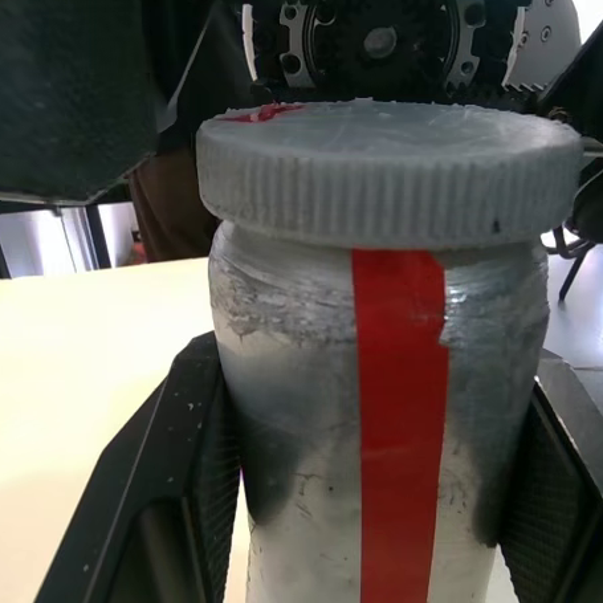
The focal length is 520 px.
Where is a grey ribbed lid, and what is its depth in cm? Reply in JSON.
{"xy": [302, 157], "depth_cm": 5.4}
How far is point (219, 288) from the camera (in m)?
0.066
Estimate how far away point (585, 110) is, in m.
0.087
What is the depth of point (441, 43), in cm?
9.9
